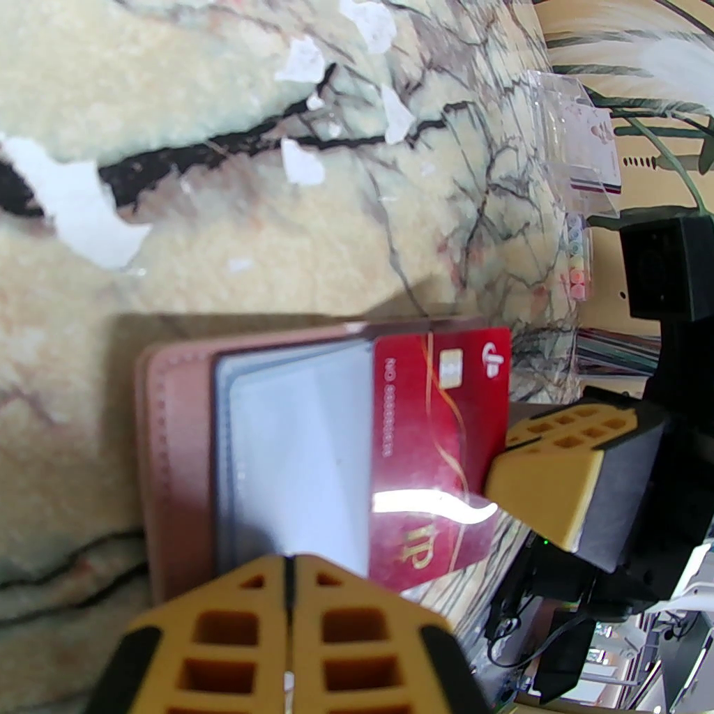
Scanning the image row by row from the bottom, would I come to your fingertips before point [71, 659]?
no
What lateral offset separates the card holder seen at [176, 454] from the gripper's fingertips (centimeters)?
left by 1.4
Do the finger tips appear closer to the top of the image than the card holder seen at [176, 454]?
no
